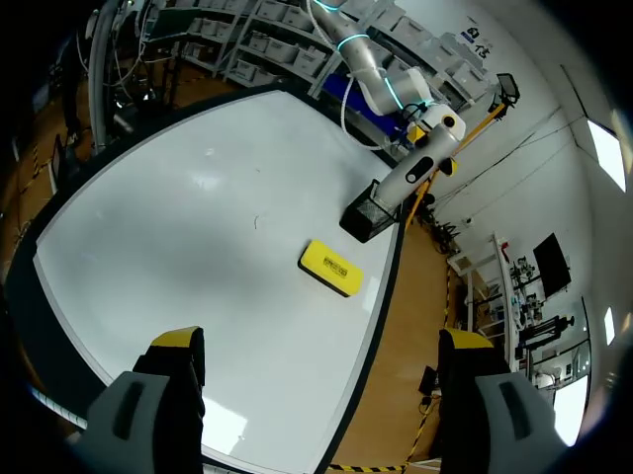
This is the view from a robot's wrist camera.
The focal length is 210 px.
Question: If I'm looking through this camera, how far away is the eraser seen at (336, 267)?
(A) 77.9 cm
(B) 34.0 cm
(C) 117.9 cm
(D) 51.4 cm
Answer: (B) 34.0 cm

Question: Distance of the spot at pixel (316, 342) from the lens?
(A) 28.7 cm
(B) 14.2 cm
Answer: (A) 28.7 cm

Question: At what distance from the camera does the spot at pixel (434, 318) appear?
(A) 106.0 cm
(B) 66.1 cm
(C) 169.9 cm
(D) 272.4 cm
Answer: (C) 169.9 cm

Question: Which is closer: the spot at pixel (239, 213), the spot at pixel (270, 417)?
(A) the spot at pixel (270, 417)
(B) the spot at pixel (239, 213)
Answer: (A) the spot at pixel (270, 417)

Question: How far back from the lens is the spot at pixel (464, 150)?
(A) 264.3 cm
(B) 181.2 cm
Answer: (B) 181.2 cm

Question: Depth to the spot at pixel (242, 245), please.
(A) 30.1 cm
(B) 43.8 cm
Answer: (A) 30.1 cm

